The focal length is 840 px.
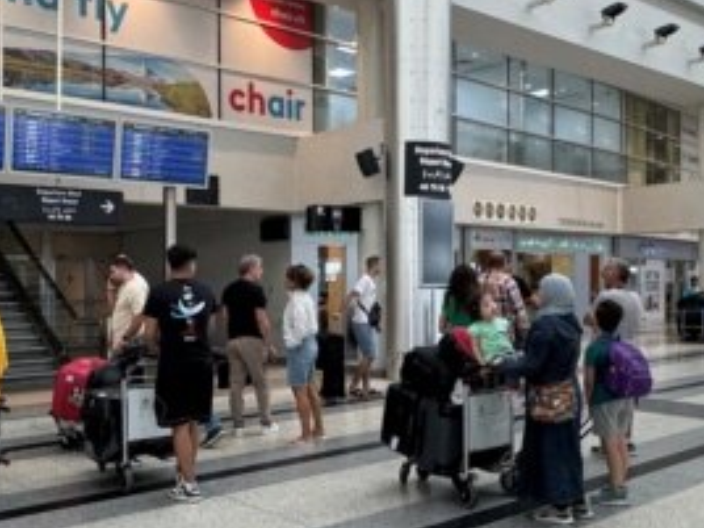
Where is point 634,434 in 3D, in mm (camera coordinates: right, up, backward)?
(2593, -1562, -7454)

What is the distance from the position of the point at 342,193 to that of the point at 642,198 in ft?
31.8

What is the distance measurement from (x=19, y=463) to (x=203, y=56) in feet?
28.0

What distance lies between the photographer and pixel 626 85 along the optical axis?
53.3 ft

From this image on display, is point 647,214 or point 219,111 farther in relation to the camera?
point 647,214

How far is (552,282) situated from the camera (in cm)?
498

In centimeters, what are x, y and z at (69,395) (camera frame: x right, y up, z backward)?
(-222, -105, -700)

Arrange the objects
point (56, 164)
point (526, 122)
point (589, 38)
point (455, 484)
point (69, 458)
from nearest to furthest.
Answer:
point (455, 484)
point (69, 458)
point (56, 164)
point (589, 38)
point (526, 122)

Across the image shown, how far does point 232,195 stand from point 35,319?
3249 millimetres

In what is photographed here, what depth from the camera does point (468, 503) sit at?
5.28 meters

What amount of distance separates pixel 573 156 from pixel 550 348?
15.4m

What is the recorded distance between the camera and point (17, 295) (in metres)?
12.7

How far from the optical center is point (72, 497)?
5.80 metres

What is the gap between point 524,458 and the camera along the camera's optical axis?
5.06 meters

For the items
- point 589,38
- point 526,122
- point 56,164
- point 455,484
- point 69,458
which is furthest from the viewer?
point 526,122

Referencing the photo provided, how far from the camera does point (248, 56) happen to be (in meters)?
14.4

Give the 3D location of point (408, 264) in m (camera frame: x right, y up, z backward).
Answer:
(0.75, 0.00, -10.77)

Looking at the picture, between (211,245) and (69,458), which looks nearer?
(69,458)

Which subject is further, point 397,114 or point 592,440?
point 397,114

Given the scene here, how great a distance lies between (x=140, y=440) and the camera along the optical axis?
6049 millimetres

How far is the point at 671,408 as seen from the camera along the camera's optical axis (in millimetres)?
8960

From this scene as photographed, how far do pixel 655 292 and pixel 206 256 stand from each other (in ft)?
40.2

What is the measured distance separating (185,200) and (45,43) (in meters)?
3.40
